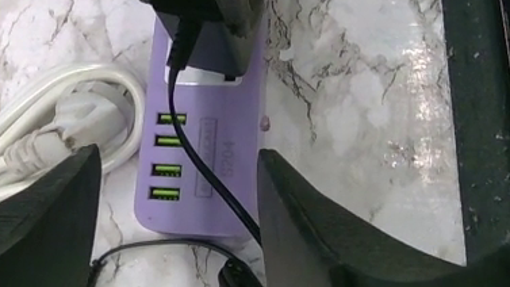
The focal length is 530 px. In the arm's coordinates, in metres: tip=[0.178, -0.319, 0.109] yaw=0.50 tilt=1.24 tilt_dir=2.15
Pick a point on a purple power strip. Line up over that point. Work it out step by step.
Purple power strip: at (221, 108)
Where the gripper would land: (176, 156)
Gap right in the picture ≈ 0.001 m
Gap up in the picture ≈ 0.036 m
Picture right, in the arm's axes = (cos(yaw), sin(yaw)) = (cos(0.50), sin(0.50)) = (0.878, 0.479)
Picture up, in the arm's axes = (-sin(yaw), cos(yaw)) = (-0.479, 0.878)
Move = gap right × picture right + gap up × picture up = 0.001 × (0.878, 0.479) + 0.036 × (-0.479, 0.878) = (-0.016, 0.032) m
Target = tip + move = (0.178, -0.319) + (-0.016, 0.032) = (0.162, -0.287) m
Length of the move = √((-0.016)² + 0.032²) = 0.036 m
Lined up to begin with (within 0.02 m)? 0.036 ≥ 0.02, so no
